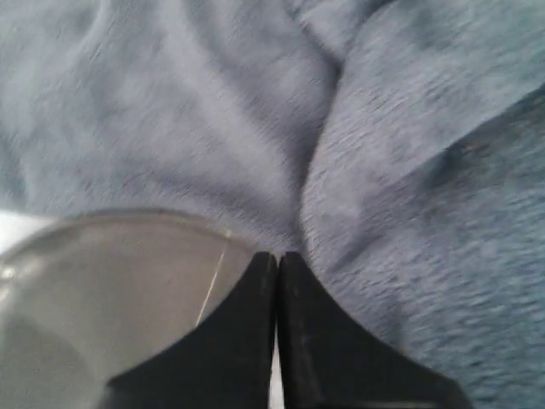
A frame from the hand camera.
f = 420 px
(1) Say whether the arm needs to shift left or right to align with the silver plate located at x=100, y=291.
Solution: left
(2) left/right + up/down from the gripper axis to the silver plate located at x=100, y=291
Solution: 9.2 cm to the left and 5.8 cm down
